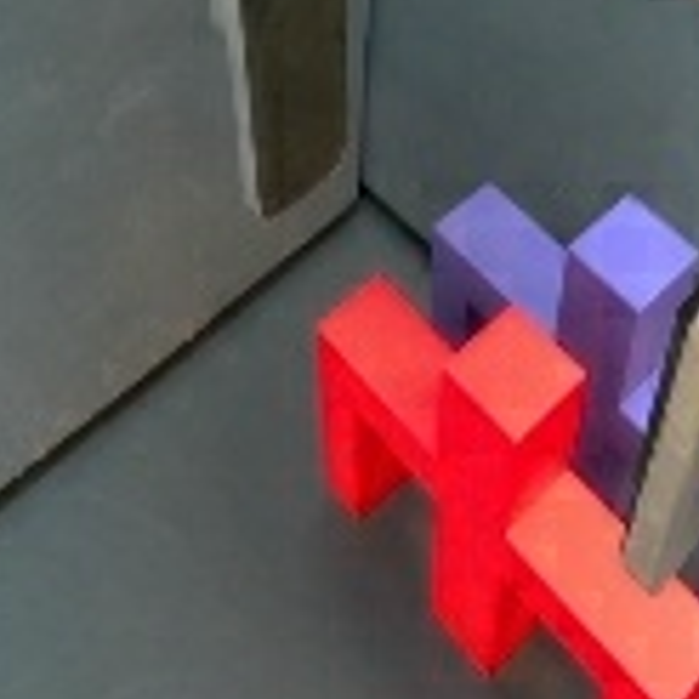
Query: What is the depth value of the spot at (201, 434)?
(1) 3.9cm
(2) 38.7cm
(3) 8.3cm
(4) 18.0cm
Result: 2
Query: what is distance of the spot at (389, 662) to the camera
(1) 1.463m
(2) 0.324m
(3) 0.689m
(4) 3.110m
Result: 2
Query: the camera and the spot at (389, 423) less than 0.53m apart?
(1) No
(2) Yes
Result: 2
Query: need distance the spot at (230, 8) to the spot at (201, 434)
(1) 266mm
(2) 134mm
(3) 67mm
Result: 1
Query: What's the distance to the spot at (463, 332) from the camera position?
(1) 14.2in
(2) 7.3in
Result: 1
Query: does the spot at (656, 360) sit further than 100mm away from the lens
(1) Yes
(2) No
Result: 1
